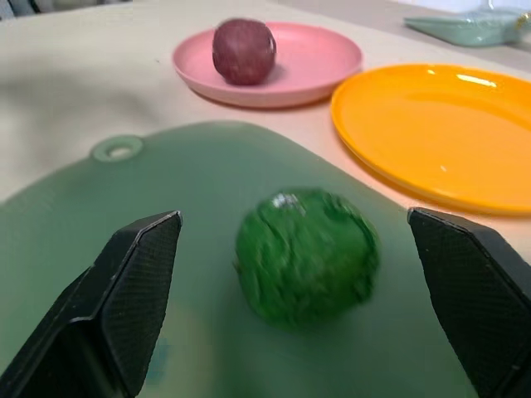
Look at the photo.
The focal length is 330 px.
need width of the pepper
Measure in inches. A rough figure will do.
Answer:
Roughly 2 in.
